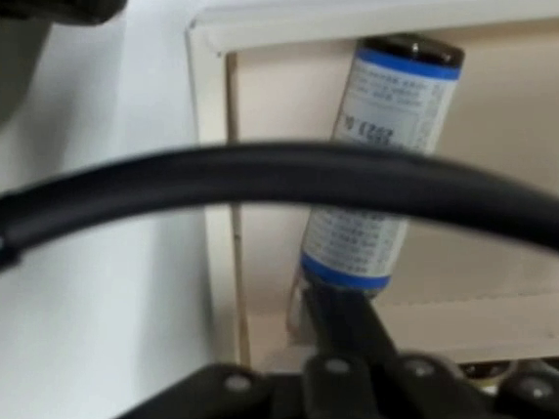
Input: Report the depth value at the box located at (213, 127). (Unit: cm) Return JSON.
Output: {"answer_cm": 18.8}
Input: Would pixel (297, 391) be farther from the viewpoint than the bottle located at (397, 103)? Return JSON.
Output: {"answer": false}
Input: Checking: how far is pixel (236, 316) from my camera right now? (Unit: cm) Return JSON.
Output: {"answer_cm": 20.4}
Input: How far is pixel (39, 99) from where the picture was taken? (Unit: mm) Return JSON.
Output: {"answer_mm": 188}
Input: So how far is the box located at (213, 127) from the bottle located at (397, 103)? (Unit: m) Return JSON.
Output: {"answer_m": 0.047}
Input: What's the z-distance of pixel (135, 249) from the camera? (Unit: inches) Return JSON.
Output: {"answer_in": 8.1}
